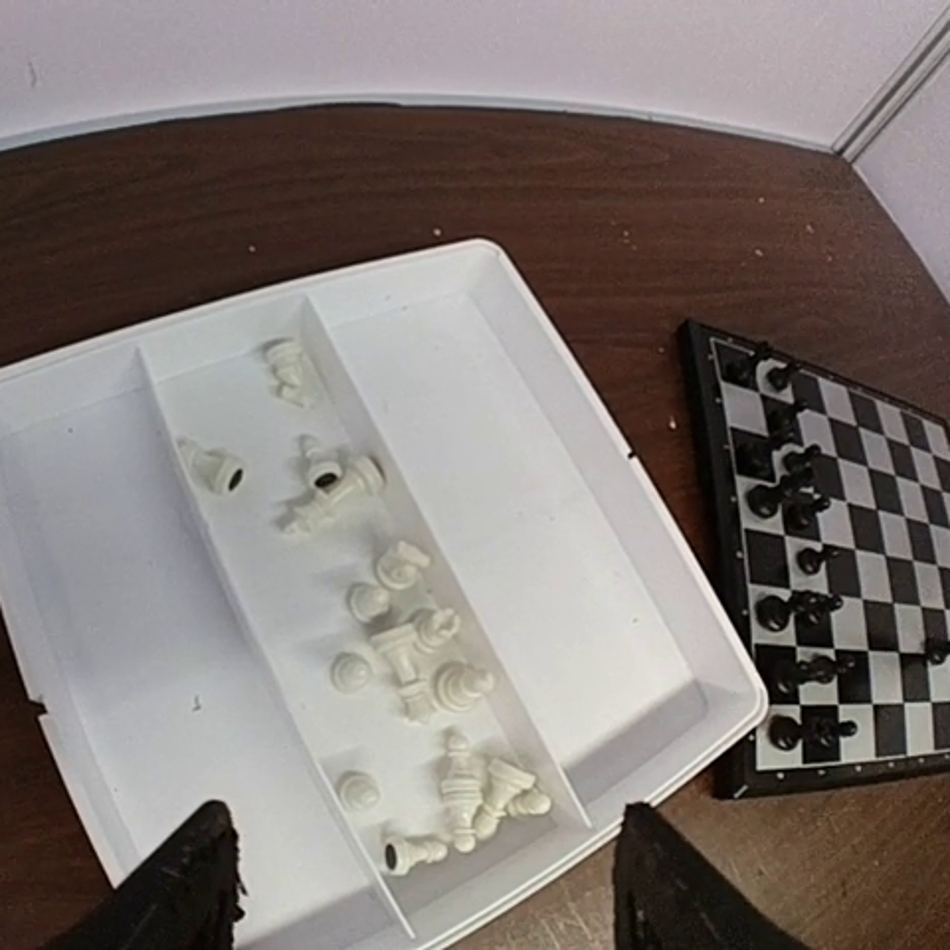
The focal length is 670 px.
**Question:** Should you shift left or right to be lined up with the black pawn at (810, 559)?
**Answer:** I'm going with right.

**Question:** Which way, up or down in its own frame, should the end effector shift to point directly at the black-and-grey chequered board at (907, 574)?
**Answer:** You'd move down.

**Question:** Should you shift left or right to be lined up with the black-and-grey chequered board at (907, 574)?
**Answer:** I'm going with right.

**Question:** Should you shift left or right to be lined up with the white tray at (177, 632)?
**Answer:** I'm going with left.

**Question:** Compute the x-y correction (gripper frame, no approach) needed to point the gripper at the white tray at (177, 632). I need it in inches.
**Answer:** The gripper should go 4.0in left and 2.7in down.

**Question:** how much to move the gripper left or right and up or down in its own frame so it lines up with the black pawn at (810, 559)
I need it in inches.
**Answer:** Go 8.3in right and 3.1in down.

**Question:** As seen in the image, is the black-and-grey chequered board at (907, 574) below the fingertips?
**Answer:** No.

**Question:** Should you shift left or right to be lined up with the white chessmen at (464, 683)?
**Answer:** I'm going with right.

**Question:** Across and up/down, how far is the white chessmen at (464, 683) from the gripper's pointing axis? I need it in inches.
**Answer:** Move 0.6in right and 3.3in down.

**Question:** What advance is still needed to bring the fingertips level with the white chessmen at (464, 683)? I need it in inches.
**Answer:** Around 5.4in forward.

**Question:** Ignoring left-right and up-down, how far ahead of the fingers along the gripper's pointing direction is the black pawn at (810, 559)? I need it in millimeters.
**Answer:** 220mm forward.

